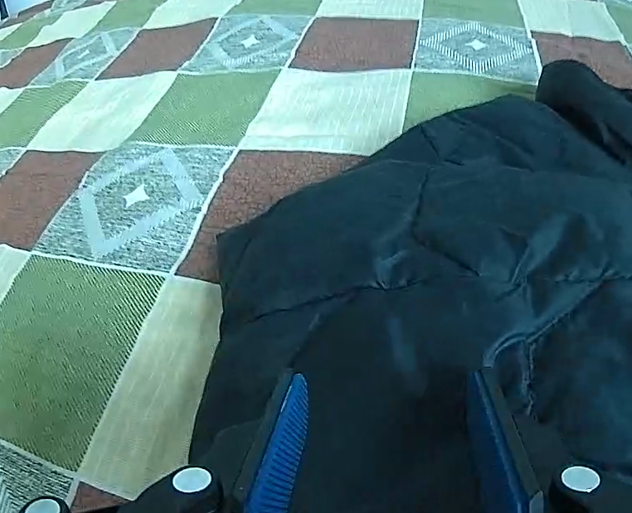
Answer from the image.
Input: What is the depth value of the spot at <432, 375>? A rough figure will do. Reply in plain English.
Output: Close to 6 inches.
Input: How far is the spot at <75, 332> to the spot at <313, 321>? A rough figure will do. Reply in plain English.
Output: About 5 inches apart.
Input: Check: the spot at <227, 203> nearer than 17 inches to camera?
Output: yes
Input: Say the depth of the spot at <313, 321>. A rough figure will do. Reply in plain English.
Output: Around 7 inches.
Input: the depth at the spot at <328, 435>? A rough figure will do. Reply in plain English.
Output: It's about 6 inches away.
